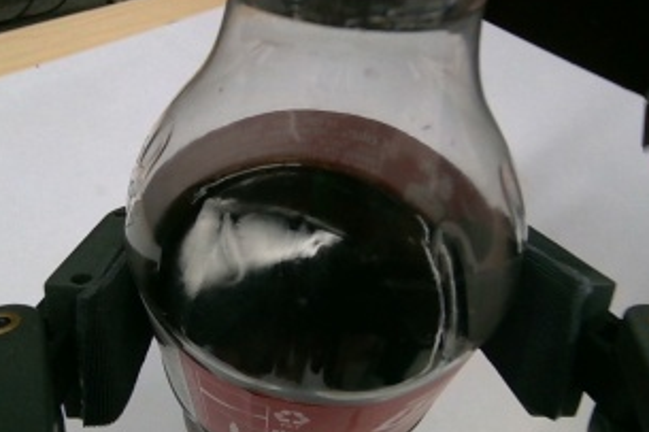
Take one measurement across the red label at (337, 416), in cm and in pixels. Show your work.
True size ≈ 4.1 cm
Edges: (194, 411), (417, 419)
Size in the image = √((417 - 194)² + (419 - 411)²) = 223 px
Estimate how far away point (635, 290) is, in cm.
26.5
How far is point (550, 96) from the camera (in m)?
0.389
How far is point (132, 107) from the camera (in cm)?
32.5
